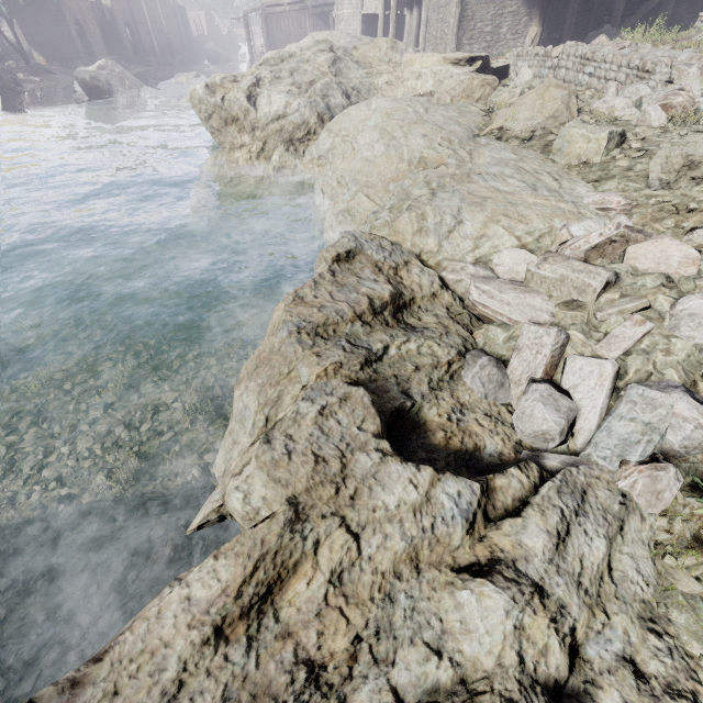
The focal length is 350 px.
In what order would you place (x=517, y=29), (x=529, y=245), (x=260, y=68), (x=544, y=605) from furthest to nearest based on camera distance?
1. (x=517, y=29)
2. (x=260, y=68)
3. (x=529, y=245)
4. (x=544, y=605)

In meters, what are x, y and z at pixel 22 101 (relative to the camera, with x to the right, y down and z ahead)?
(-26.10, -19.83, 27.89)

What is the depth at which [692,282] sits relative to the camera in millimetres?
3064

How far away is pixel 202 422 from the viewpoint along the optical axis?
4.29 m

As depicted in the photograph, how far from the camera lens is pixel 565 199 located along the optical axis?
439 centimetres

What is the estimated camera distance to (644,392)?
257cm

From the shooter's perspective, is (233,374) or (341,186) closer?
(233,374)

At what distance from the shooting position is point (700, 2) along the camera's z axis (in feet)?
62.5

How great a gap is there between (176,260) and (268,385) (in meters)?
8.17

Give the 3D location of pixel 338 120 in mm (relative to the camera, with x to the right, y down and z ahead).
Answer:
(-316, -5782, 8789)

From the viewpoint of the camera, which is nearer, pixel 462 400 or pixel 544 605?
pixel 544 605

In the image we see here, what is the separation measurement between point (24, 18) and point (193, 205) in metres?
58.6

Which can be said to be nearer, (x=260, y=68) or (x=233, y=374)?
(x=233, y=374)

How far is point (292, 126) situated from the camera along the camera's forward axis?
916 cm

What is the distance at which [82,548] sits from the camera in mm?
3283

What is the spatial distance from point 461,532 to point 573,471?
97 centimetres

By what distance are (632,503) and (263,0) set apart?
55.9 m

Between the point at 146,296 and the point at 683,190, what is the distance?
9.03m

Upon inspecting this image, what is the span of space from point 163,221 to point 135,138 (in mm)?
15159

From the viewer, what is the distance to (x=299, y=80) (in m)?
10.1

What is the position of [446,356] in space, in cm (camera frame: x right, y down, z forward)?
(85, 4, 314)

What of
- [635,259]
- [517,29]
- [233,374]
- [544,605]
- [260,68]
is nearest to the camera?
[544,605]

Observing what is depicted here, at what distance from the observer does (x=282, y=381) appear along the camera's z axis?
280cm
